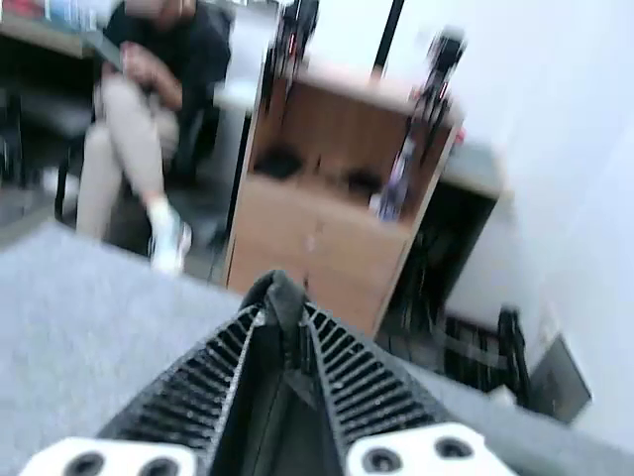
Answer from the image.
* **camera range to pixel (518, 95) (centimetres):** 160.3
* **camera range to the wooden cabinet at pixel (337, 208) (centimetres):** 133.5
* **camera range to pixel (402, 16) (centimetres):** 160.2
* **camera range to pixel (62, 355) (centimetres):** 54.1
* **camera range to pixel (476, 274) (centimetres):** 178.3
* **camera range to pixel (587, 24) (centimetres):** 142.2
